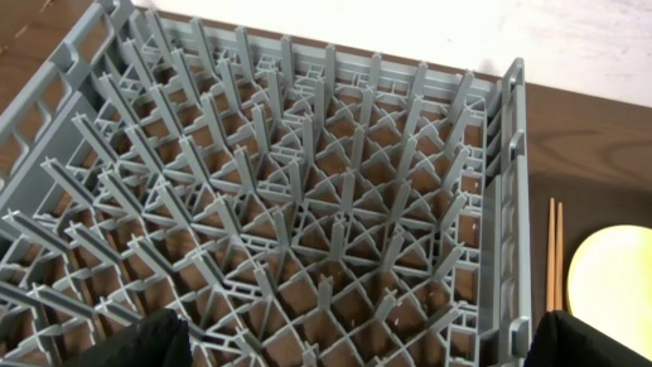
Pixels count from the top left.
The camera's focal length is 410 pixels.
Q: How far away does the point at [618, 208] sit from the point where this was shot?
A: 46.4 centimeters.
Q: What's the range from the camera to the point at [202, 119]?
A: 50.7 centimeters.
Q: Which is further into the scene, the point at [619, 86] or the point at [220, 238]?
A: The point at [619, 86].
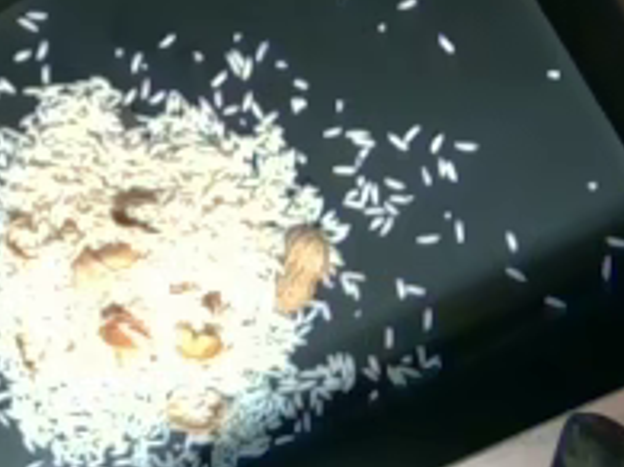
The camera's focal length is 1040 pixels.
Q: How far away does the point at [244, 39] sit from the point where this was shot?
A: 32.2 centimeters.
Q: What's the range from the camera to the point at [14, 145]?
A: 32.6 centimeters.
